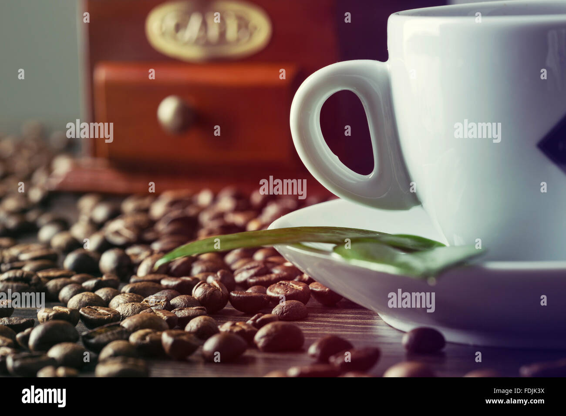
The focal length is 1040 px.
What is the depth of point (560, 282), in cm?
21.5
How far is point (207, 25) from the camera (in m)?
0.404
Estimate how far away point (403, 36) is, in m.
0.253
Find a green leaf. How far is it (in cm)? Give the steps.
Pixel: (294, 238)
Endpoints: (156, 263), (439, 243)
Apparent size = √((439 − 156)² + (263 − 243)²) = 284 px
True size ≈ 6.6 cm
Distance = focal length × true size / apparent size = 1040 × 6.6 / 284 = 24.2 cm
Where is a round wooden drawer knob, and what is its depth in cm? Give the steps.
Pixel: (175, 115)
Endpoints: (163, 99), (186, 129)
Apparent size = √((186 − 163)² + (129 − 99)²) = 38 px
True size ≈ 1.5 cm
Distance = focal length × true size / apparent size = 1040 × 1.5 / 38 = 41.1 cm
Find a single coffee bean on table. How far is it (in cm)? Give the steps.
Pixel: (122, 367)
Endpoints: (94, 369), (147, 367)
Apparent size = √((147 − 94)² + (369 − 367)²) = 53 px
True size ≈ 1.2 cm
Distance = focal length × true size / apparent size = 1040 × 1.2 / 53 = 23.5 cm
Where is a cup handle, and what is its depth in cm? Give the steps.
Pixel: (380, 133)
Endpoints: (325, 67), (386, 209)
Apparent size = √((386 − 325)² + (209 − 67)²) = 155 px
True size ≈ 3.9 cm
Distance = focal length × true size / apparent size = 1040 × 3.9 / 155 = 26.2 cm
